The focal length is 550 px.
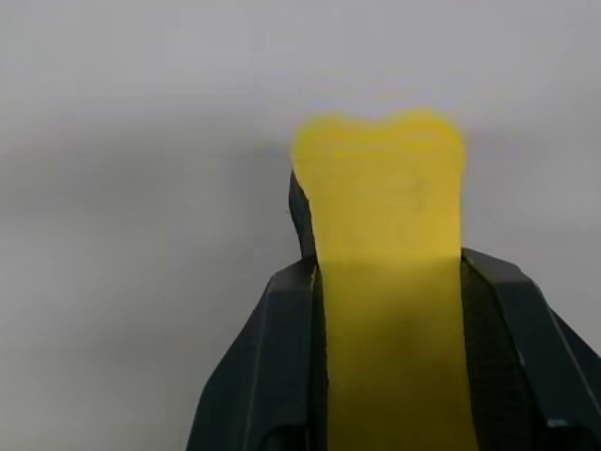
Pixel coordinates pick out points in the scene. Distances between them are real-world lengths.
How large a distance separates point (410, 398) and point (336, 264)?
0.079ft

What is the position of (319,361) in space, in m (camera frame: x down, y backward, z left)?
(0.018, -0.073, -0.003)

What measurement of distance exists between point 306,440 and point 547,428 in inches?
1.05

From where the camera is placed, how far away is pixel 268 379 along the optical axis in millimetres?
65

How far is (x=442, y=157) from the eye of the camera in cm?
9.6

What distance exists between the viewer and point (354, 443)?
0.271 feet

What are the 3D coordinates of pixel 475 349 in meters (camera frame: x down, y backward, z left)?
(0.018, -0.080, -0.026)

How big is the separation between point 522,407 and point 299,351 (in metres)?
0.027

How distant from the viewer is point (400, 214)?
0.092 meters

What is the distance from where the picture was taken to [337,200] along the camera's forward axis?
3.66 inches

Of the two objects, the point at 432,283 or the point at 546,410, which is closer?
the point at 546,410

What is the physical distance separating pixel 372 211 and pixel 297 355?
0.111 ft

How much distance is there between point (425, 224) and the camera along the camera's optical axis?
9.1cm

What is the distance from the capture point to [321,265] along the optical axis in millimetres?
89

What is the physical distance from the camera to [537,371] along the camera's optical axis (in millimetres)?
63

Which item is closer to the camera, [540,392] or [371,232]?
[540,392]

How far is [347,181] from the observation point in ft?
0.309

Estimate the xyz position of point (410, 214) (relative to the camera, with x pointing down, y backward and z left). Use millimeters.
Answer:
(-2, -92, -18)

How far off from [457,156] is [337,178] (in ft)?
0.072
